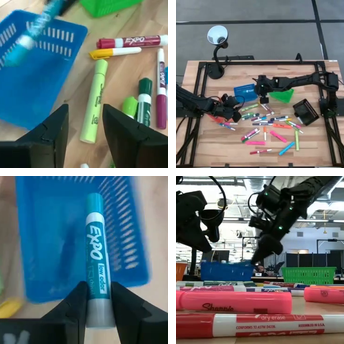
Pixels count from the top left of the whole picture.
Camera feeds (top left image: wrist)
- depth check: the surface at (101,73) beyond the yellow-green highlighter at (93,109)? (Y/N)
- Y.
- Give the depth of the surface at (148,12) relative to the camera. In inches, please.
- 12.6 inches.
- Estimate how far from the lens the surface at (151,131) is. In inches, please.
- 2.7 inches.
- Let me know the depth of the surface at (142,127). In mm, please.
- 72 millimetres.
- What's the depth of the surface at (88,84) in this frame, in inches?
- 8.8 inches.
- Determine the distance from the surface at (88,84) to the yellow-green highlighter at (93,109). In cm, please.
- 4.9 centimetres.
